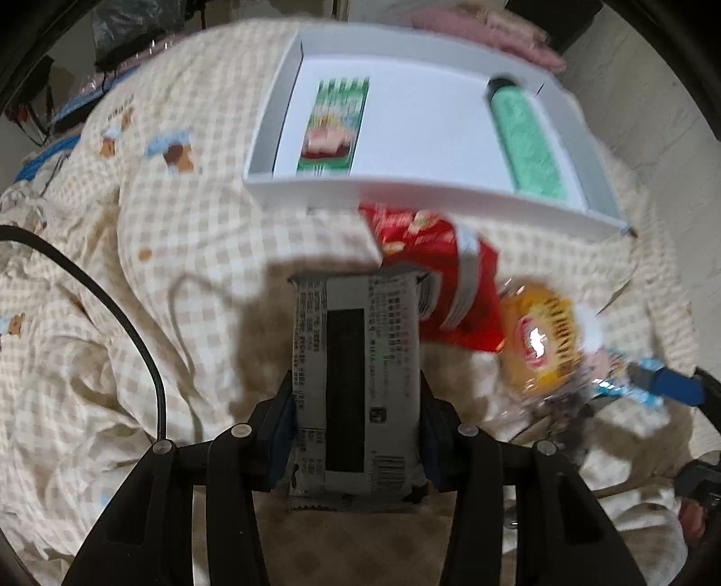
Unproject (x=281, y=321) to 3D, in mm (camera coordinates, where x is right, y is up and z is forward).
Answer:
(-33, -6, 126)

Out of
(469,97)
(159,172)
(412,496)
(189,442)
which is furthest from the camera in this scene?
(469,97)

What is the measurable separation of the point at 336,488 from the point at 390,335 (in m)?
0.06

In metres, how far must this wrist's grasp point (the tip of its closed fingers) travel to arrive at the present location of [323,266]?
0.06

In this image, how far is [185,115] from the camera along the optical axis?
0.17 m

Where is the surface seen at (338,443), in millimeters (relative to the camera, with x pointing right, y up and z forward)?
(-5, -48, 90)

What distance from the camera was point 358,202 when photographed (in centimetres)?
14.7

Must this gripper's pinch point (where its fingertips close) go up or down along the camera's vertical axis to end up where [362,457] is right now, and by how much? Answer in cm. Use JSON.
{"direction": "down", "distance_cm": 1.8}

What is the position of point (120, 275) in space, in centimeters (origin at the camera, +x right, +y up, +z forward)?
(-16.7, 2.3, 14.5)

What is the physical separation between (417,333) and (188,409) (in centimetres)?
11.9

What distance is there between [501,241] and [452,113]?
12.0 cm

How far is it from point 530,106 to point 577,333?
0.623ft

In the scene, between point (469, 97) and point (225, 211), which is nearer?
point (225, 211)

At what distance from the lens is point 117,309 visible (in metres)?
0.12

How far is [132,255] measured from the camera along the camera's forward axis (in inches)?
5.17

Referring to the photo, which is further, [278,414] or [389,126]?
[389,126]

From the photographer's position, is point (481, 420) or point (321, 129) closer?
point (481, 420)

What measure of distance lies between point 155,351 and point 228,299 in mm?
54

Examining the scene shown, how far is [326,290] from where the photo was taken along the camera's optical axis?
10.3cm

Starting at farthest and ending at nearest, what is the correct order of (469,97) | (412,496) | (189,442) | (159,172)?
(469,97)
(159,172)
(189,442)
(412,496)

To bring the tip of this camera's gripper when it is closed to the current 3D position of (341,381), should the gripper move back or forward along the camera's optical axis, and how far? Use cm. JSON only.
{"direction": "back", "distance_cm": 3.7}

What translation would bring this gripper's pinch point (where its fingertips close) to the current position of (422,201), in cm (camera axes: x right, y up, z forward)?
(3.8, 9.4, 1.2)

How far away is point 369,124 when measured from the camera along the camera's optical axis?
0.17 metres

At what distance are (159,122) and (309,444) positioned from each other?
28.8 cm

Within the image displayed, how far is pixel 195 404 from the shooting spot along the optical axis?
120mm

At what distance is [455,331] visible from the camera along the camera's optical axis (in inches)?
4.87

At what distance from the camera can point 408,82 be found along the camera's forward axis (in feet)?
0.60
